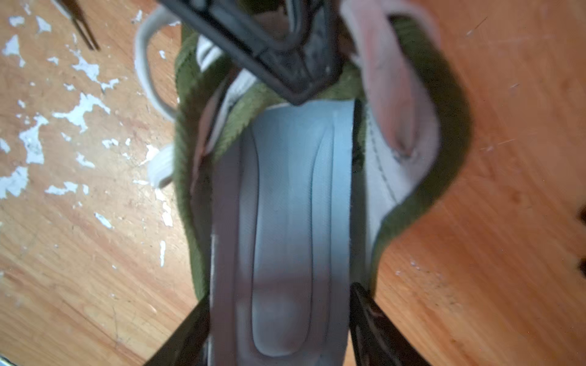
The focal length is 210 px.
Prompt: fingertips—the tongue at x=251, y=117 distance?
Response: 0.076 m in a straight line.

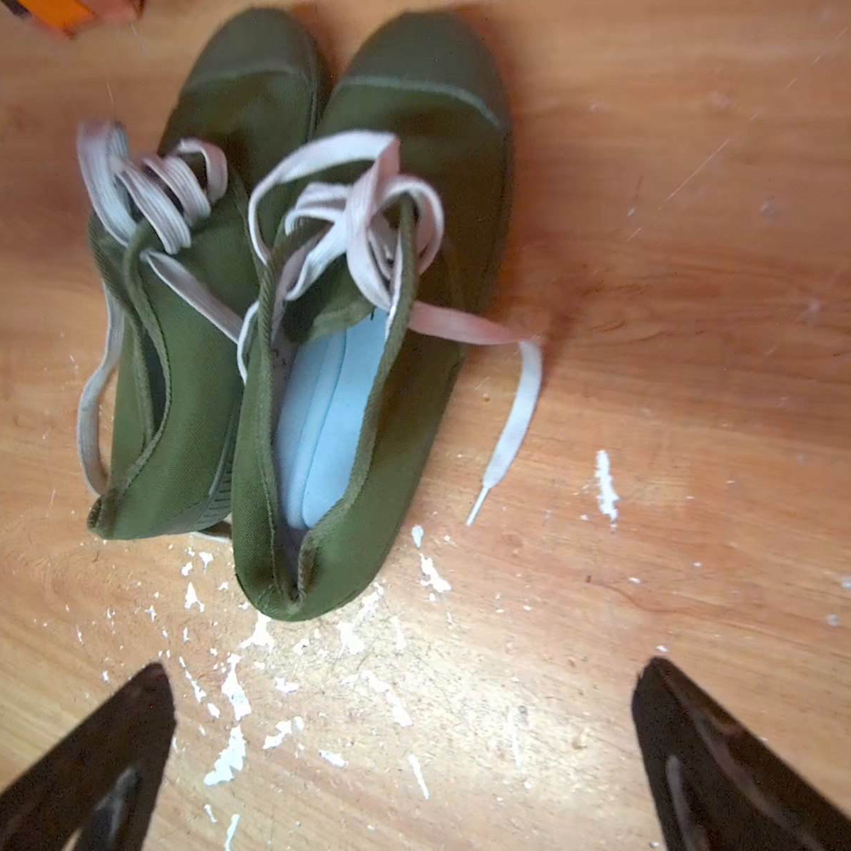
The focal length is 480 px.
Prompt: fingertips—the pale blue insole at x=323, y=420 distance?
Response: 0.126 m in a straight line.

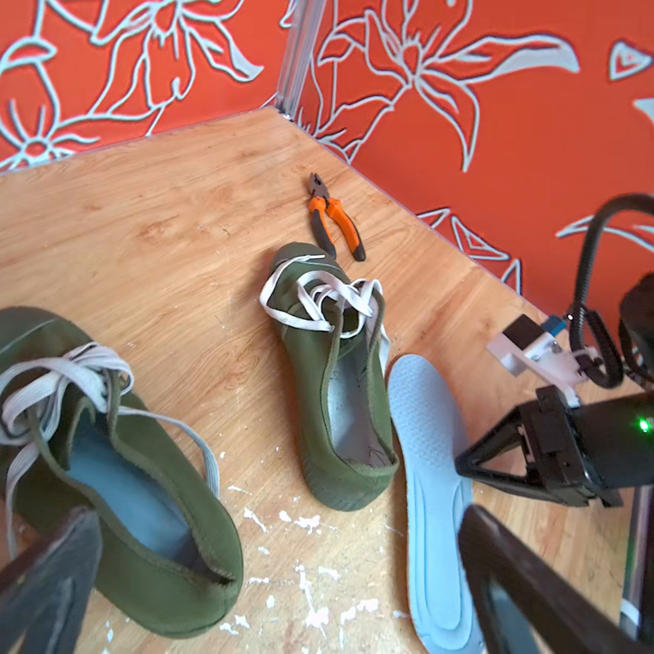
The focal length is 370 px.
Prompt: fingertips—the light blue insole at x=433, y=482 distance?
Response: 0.281 m in a straight line.

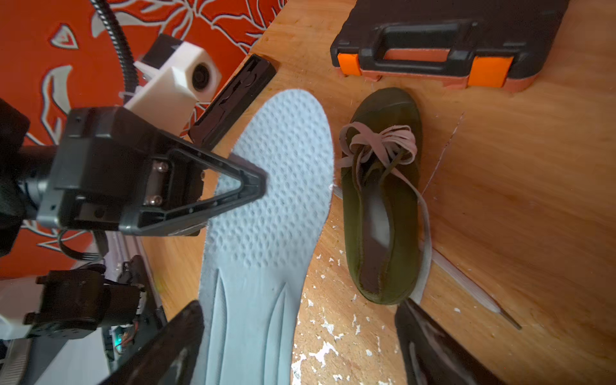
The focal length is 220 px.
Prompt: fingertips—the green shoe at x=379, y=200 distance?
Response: 0.170 m in a straight line.

